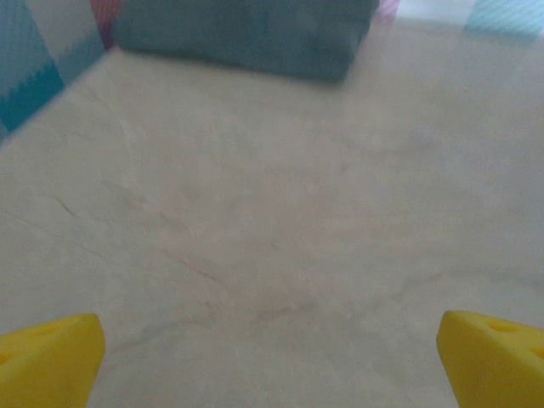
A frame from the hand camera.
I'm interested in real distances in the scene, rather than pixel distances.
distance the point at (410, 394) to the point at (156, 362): 122 mm.
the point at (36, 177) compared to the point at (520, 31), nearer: The point at (36, 177).
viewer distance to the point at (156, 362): 160 mm.
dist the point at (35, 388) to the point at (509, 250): 249 mm.
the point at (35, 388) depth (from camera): 68 mm.
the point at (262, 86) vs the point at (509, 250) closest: The point at (509, 250).
